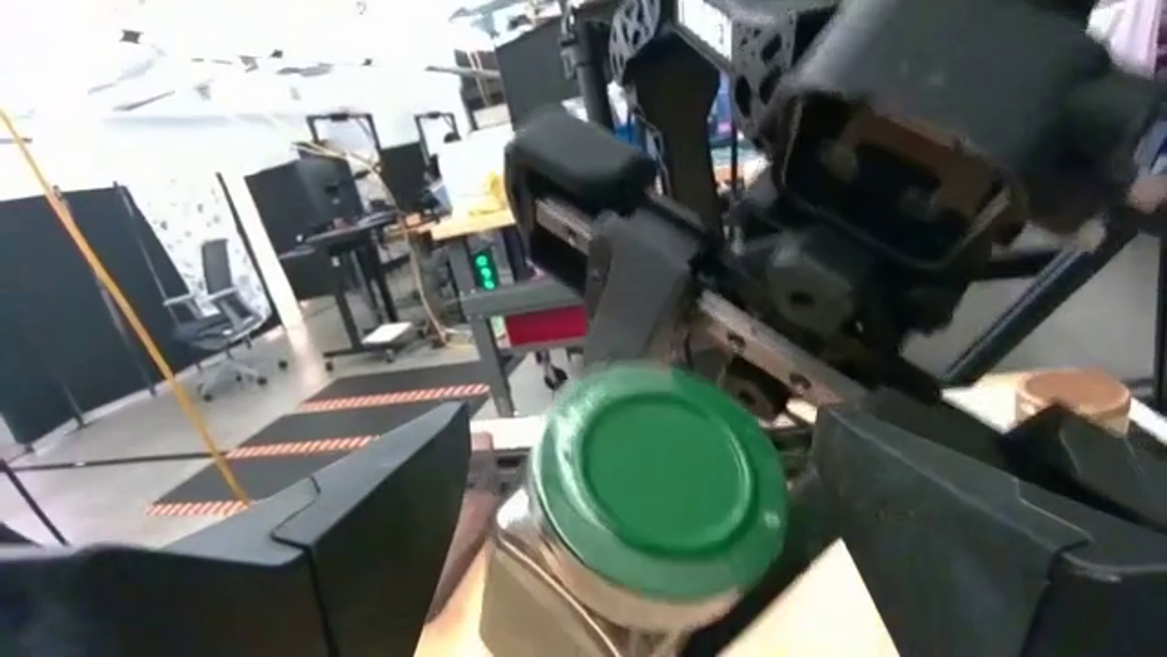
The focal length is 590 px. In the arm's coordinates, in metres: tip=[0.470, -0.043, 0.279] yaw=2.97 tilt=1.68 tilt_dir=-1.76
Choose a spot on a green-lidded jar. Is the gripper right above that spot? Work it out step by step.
Green-lidded jar: at (653, 477)
Where the gripper would land: (643, 437)
Offset right in the picture ≈ 0.000 m
Offset up in the picture ≈ -0.011 m
Picture right, in the arm's axes = (cos(yaw), sin(yaw)) = (cos(2.97), sin(2.97)) = (-0.985, 0.171)
Picture up, in the arm's axes = (-sin(yaw), cos(yaw)) = (-0.171, -0.985)
Move = offset right × picture right + offset up × picture up = 0.000 × (-0.985, 0.171) + (-0.011) × (-0.171, -0.985) = (0.002, 0.011) m
Target = tip + move = (0.470, -0.043) + (0.002, 0.011) = (0.472, -0.032) m
Distance to move = √(0.002² + 0.011²) = 0.011 m
Lined up (within 0.02 m)? 0.011 < 0.02, so yes
